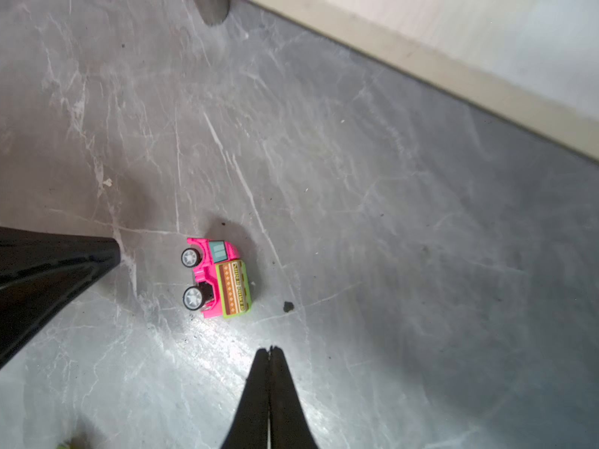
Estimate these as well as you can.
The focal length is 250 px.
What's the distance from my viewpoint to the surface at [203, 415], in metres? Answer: ~0.162 metres.
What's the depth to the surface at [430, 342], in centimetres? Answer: ~16.5 centimetres.
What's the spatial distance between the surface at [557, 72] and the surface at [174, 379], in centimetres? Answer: ~24.8 centimetres.
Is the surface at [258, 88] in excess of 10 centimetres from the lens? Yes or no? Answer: Yes.
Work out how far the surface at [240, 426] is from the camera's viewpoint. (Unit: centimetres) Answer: ~6.1 centimetres.
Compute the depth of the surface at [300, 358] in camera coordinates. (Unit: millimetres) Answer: ~165 millimetres.
